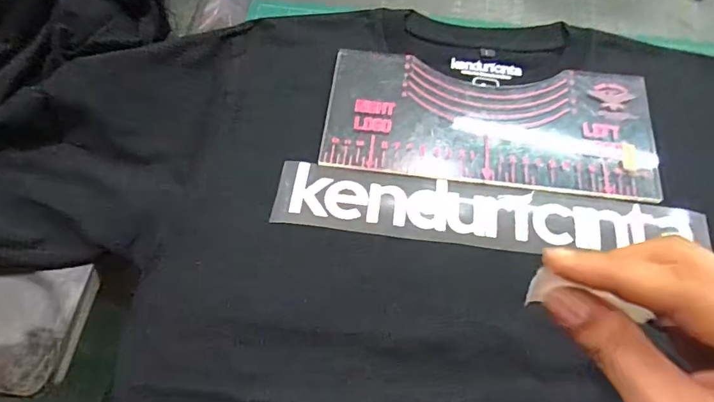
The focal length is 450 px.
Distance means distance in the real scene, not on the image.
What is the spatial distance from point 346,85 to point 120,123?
7.19 inches

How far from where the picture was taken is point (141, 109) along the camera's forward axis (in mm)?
357

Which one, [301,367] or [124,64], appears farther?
[124,64]

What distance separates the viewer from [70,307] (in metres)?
0.311

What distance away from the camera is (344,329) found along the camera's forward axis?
301 millimetres

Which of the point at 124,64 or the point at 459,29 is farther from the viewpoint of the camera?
the point at 459,29

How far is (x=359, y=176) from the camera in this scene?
0.343m

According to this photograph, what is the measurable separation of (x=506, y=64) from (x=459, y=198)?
14.1cm

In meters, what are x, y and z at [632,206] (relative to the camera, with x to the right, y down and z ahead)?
(0.202, 0.004, 0.331)

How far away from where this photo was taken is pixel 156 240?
1.047 ft

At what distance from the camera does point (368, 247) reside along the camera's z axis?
32.1 centimetres

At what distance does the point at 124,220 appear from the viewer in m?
0.325

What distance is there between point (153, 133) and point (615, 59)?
15.45 inches

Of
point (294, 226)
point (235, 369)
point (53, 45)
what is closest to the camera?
point (235, 369)

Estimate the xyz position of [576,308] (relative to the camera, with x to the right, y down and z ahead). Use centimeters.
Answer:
(8.9, 4.3, 18.2)

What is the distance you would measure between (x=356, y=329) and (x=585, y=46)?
0.316 meters

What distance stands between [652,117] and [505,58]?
127 mm

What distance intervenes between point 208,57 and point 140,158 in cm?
10.5

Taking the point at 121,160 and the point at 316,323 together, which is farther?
the point at 121,160

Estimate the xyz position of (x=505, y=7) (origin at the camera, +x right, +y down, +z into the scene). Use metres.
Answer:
(0.142, -0.185, 0.430)

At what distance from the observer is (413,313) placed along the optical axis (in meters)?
0.302

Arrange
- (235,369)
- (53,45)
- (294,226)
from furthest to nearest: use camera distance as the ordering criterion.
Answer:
(53,45) → (294,226) → (235,369)

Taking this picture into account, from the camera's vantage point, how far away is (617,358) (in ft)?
0.581
